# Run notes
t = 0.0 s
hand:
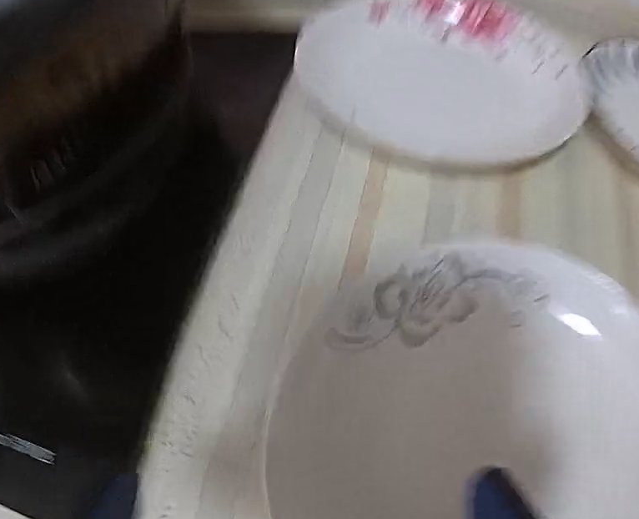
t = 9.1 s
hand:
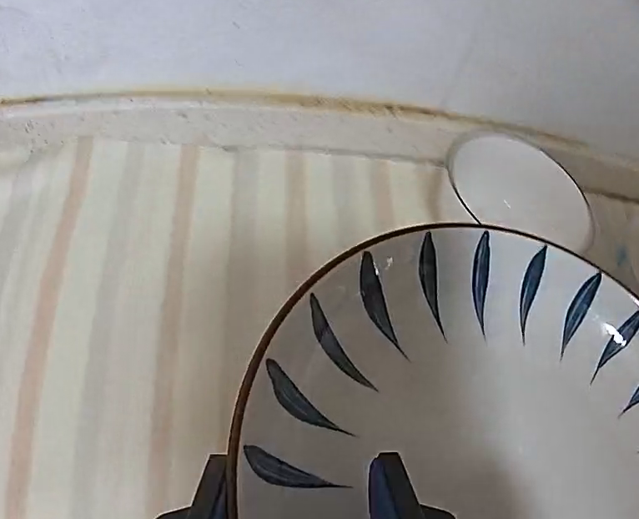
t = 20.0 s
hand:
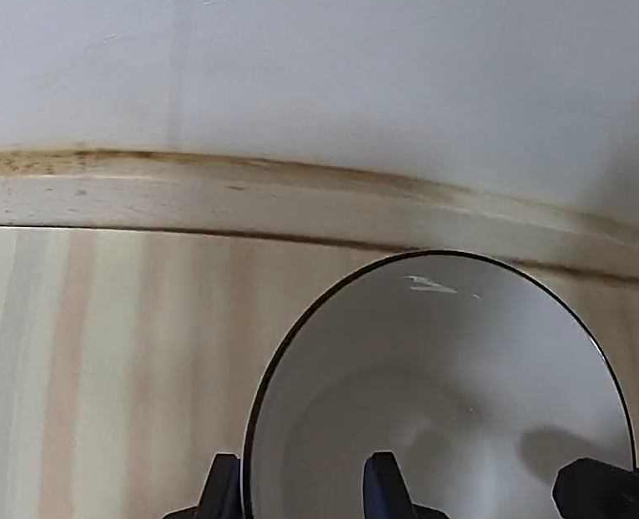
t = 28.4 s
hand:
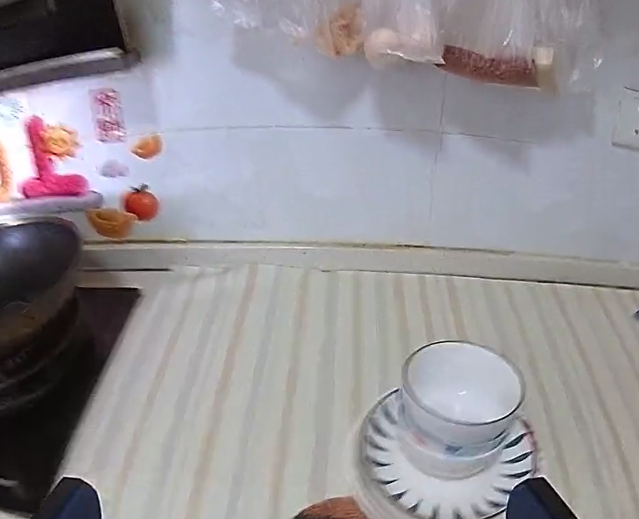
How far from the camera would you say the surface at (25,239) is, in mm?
The camera is 656 millimetres from the surface at (25,239).
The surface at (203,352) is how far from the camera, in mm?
I'd say 659 millimetres.
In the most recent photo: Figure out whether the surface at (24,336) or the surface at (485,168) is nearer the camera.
The surface at (24,336) is closer.
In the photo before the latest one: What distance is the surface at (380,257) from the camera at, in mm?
Approximately 299 millimetres.
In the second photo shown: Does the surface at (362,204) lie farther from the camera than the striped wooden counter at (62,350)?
Yes.
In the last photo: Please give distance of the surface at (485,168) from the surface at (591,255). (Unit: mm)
Somewhere around 261 millimetres.
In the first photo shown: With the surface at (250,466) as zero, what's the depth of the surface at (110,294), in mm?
Approximately 48 millimetres.
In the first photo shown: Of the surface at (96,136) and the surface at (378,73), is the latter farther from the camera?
Yes.
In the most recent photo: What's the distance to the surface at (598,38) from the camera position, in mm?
It's roughly 541 millimetres from the lens.
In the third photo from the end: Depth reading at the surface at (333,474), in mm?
Somewhere near 128 millimetres.
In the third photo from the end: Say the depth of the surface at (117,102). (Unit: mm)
Estimated at 343 millimetres.
